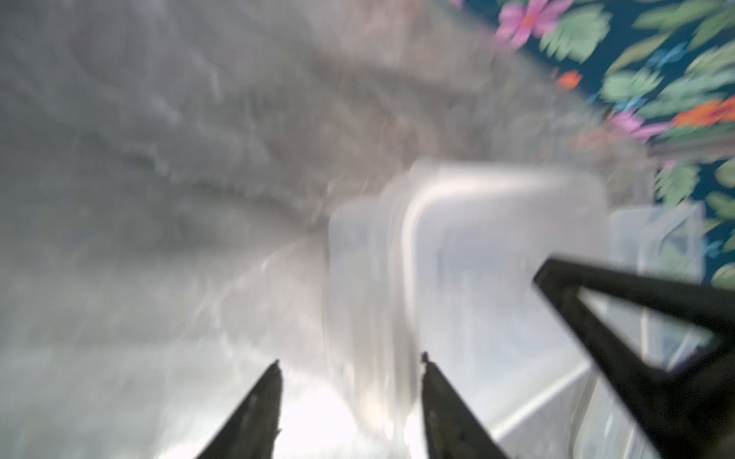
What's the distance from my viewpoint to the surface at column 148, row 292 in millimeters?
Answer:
120 mm
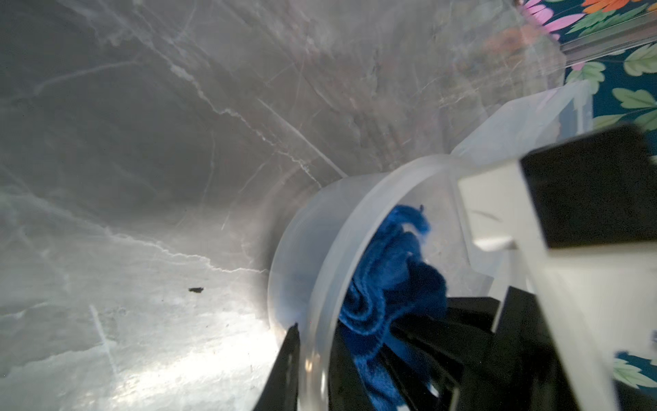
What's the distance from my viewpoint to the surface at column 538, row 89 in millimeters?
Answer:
360 mm
